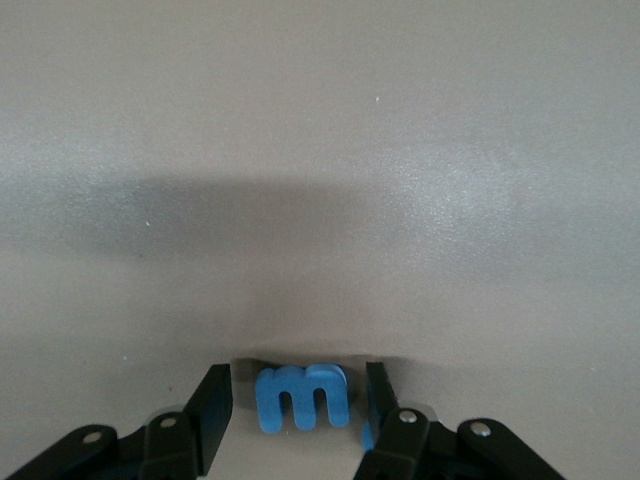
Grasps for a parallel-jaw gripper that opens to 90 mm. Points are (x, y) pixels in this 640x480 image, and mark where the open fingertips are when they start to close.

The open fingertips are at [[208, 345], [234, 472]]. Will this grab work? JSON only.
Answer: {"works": false, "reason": "misses"}

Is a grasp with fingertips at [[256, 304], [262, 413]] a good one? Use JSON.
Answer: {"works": false, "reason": "finger_hits_object"}

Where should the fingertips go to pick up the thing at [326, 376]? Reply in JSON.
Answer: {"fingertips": [[298, 340], [307, 447]]}

